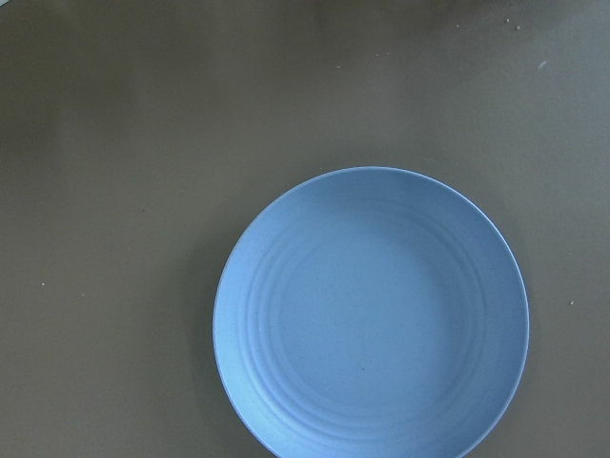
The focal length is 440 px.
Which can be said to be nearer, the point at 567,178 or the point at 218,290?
the point at 218,290

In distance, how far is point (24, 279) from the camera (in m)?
0.330

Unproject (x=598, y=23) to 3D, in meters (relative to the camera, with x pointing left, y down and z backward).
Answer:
(-0.234, -0.167, -0.352)

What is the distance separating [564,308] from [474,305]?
0.075 metres

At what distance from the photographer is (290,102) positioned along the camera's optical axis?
0.342 m

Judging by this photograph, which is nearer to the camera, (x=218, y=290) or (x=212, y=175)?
(x=218, y=290)

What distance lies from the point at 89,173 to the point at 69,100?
0.057 meters

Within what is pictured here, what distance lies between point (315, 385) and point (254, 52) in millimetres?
258

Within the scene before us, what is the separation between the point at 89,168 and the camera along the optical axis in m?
0.334

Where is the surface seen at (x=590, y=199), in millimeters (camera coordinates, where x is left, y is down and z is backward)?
(-225, -25, -348)

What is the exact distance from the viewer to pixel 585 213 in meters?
0.348

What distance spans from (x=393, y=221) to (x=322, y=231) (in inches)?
2.14

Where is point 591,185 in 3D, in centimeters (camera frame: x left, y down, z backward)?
(-22.5, -3.6, -34.9)

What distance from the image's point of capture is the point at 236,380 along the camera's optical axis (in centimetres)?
31.8

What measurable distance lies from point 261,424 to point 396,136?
0.774 ft

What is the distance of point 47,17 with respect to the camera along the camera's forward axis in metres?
0.337

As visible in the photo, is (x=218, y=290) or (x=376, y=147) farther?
(x=376, y=147)

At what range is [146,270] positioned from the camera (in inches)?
13.16

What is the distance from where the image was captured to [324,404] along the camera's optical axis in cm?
33.2

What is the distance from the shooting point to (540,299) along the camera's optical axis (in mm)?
346

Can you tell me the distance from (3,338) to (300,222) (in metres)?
0.237
